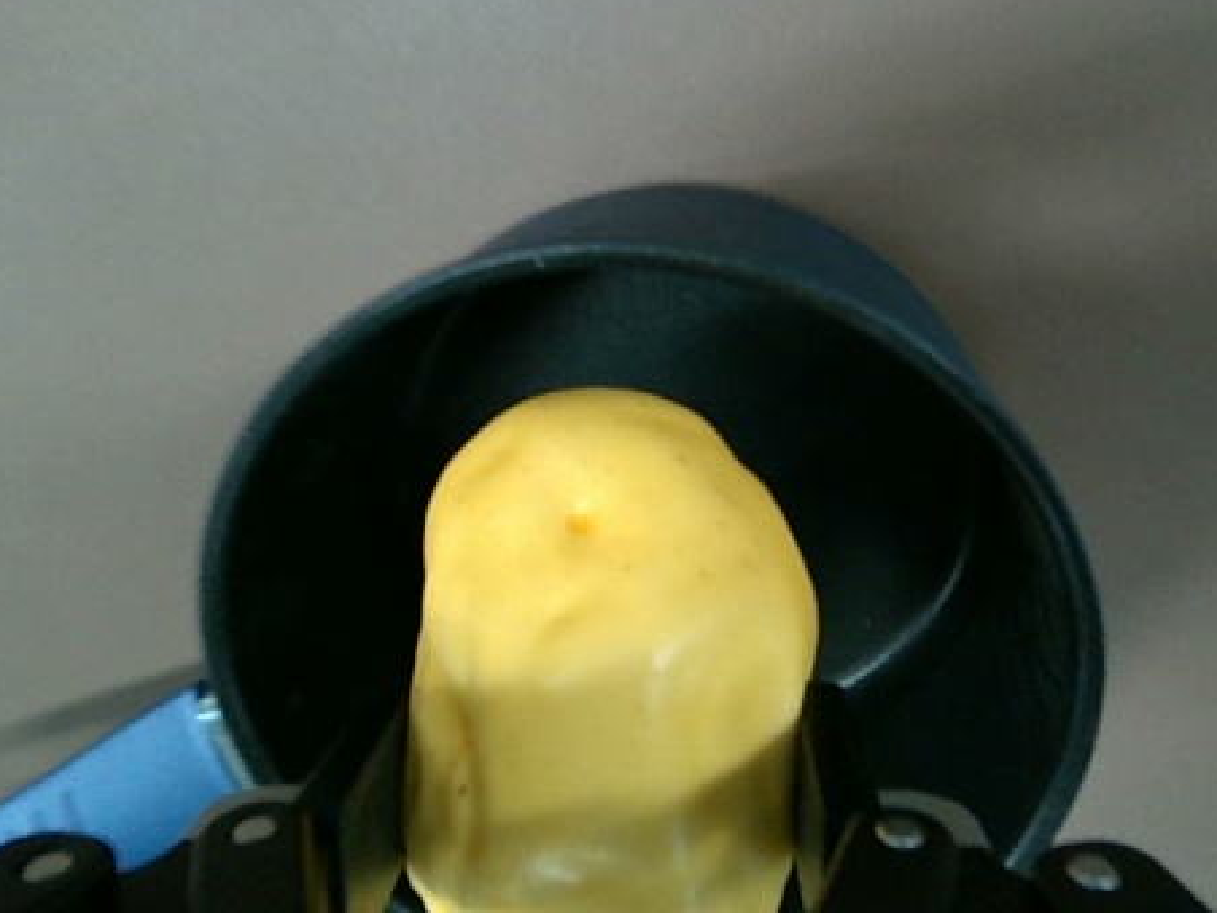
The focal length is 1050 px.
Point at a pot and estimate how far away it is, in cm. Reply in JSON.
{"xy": [943, 486], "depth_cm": 26.6}
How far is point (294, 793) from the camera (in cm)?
12.2
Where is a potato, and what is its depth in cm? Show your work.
Pixel: (596, 701)
Opposite edges: (414, 681), (800, 718)
Size in pixels = sqrt((800 - 414)^2 + (718 - 681)^2) = 388 px
Physical size ≈ 5.3 cm
Distance from the camera = focal length * physical size / size in pixels = 1050 * 5.3 / 388 = 14.3 cm
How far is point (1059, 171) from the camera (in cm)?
24.0
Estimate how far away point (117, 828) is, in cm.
26.6
